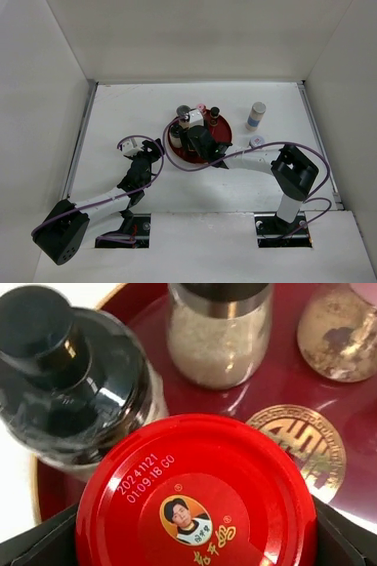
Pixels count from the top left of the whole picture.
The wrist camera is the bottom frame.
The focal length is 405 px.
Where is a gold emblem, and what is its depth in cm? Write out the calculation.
Position in the image: (298, 446)
Edge pixels: (273, 406), (343, 481)
Apparent span = sqrt((343 - 273)^2 + (481 - 406)^2) = 103 px
True span ≈ 6.4 cm
Depth = focal length * true span / apparent span = 405 * 6.4 / 103 = 25.2 cm
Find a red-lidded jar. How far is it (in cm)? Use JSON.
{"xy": [196, 538], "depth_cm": 10.7}
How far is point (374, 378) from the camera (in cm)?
26.7
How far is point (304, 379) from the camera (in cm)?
26.5
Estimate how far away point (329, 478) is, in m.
0.250
